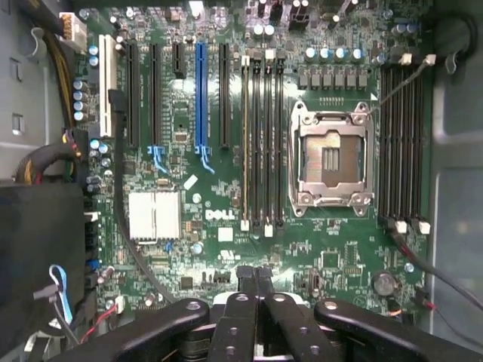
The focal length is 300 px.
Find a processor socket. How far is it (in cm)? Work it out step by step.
Location: (330, 143)
Edges: (330, 111), (330, 206)
Span in the image = 206 - 111 = 95 px
Physical span ≈ 8.4 cm
Distance from the camera = focal length * physical span / span in the image = 300 * 8.4 / 95 = 26.5 cm
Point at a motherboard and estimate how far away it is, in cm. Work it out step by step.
Location: (260, 154)
Edges: (90, 156), (428, 156)
Span in the image = 428 - 90 = 338 px
Physical span ≈ 30.5 cm
Distance from the camera = focal length * physical span / span in the image = 300 * 30.5 / 338 = 27.1 cm
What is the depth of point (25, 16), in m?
0.217
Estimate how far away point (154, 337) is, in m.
0.085
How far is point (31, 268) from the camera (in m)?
0.185
